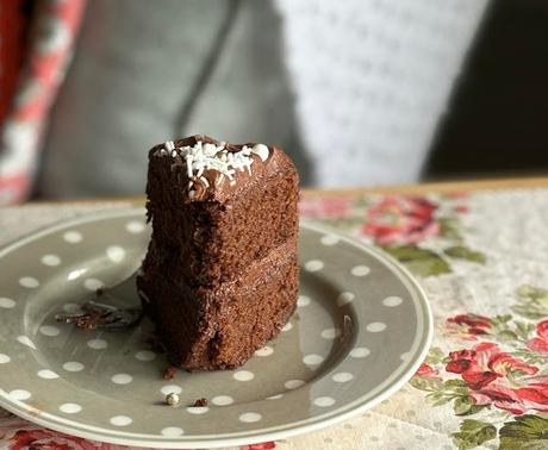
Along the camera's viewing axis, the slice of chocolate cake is 55 cm out.
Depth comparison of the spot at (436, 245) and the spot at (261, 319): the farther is the spot at (436, 245).
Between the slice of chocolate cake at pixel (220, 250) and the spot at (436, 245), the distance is 17 cm.
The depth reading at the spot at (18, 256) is 63 cm.
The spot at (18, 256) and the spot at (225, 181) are 13 cm apart.
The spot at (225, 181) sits 55 cm from the camera.
